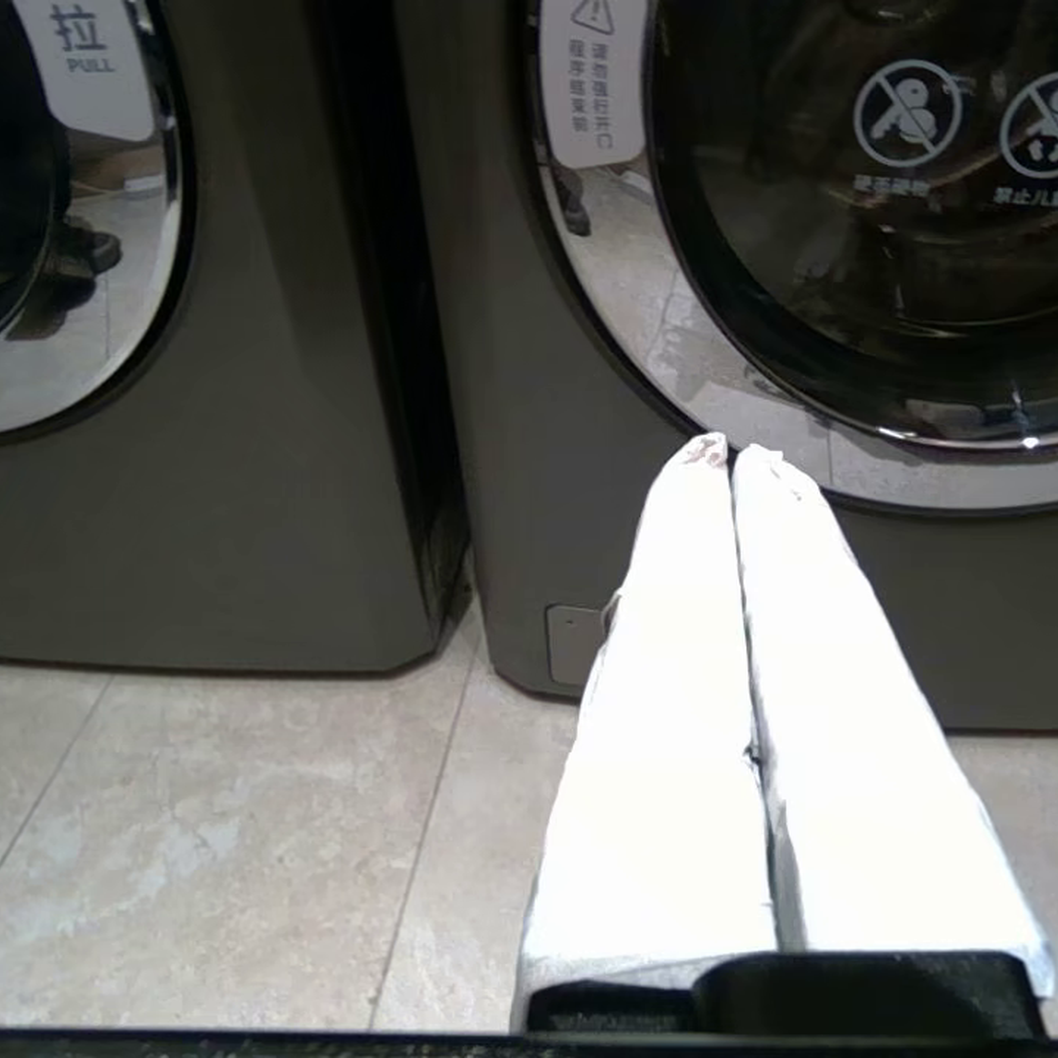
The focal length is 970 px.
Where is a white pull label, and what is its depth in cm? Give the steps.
Location: (578, 93)
Endpoints: (541, 84), (641, 84)
Apparent size = 641 - 541 = 100 px
Real size ≈ 5.0 cm
Distance from the camera = focal length × real size / apparent size = 970 × 5.0 / 100 = 48.5 cm
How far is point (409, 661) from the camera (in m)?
0.920
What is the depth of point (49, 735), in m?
0.856
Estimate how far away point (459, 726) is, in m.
0.874
